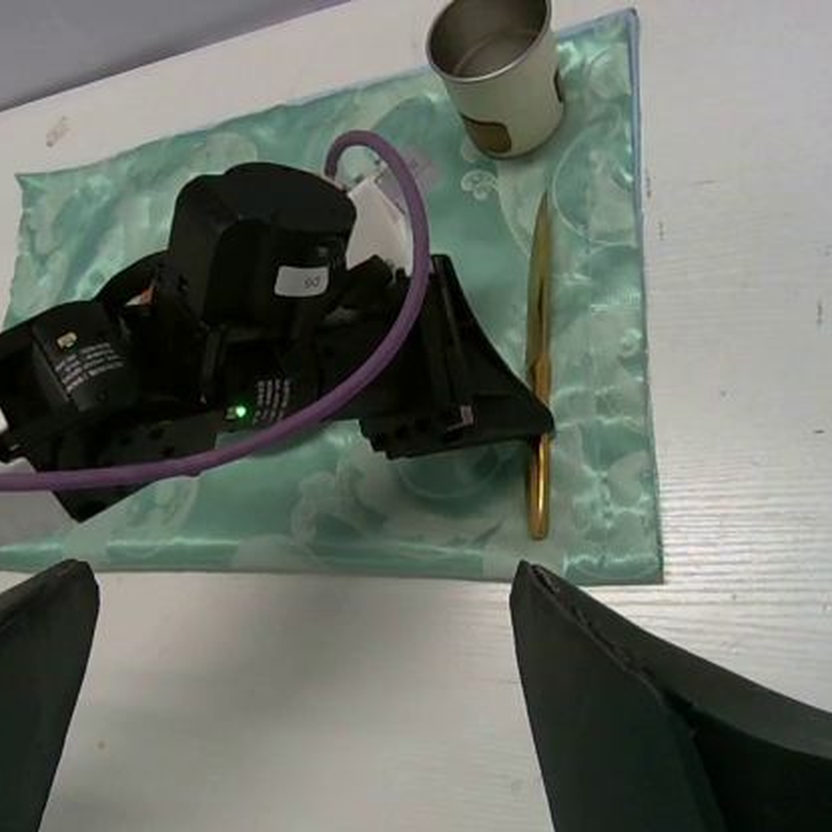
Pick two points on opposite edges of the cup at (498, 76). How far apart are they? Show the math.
Actual size: about 7.1 cm
Edges: (445, 84), (558, 69)
Size in pixels = sqrt((558 - 445)^2 + (84 - 69)^2) = 114 px
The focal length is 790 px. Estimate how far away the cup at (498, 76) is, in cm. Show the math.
Distance from the camera = focal length * actual size / size in pixels = 790 * 7.1 / 114 = 49.2 cm
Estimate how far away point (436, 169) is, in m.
0.556
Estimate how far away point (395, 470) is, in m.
0.503
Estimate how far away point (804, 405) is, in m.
0.416
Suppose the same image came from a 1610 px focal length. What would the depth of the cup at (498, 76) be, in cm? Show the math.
Distance from the camera = focal length * actual size / size in pixels = 1610 * 7.1 / 114 = 100.3 cm
